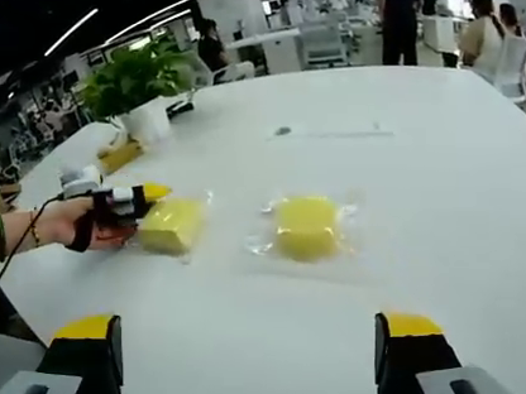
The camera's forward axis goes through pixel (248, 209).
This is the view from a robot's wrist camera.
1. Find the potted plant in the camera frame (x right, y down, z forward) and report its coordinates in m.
(-0.320, -0.364, 0.669)
